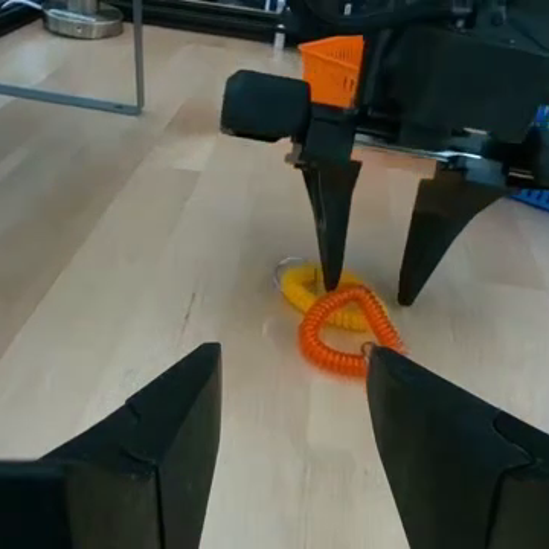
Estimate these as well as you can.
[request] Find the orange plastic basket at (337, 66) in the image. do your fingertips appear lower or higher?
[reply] lower
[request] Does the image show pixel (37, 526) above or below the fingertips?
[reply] below
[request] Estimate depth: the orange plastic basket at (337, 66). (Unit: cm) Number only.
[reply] 43.4
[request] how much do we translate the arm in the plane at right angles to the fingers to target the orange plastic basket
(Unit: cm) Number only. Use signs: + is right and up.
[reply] [+7.0, +8.3]
